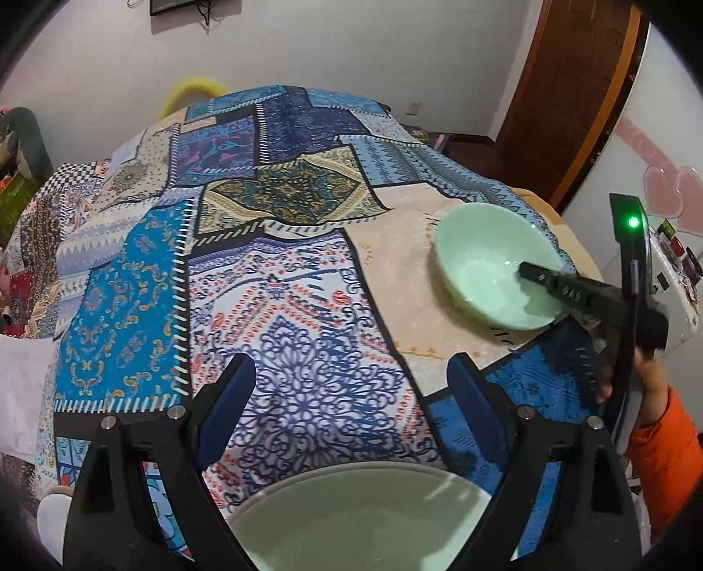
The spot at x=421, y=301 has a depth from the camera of 24 cm.
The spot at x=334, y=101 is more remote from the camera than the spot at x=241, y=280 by 31 cm.
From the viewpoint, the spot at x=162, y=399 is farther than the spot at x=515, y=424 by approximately 10 cm.
